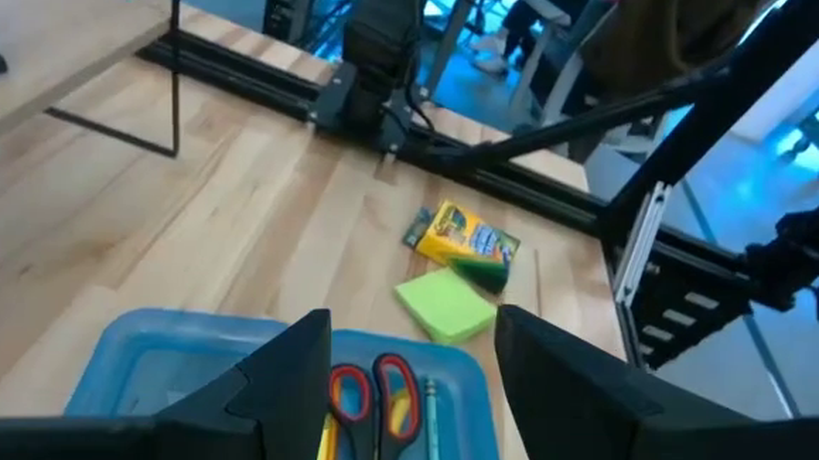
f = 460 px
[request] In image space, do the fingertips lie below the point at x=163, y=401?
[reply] no
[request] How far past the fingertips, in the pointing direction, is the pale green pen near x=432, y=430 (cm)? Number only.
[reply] 19.2
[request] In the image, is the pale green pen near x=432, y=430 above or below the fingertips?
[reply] below
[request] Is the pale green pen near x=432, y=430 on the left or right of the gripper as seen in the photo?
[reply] right
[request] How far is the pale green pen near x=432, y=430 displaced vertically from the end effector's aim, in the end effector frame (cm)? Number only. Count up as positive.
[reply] -20.2
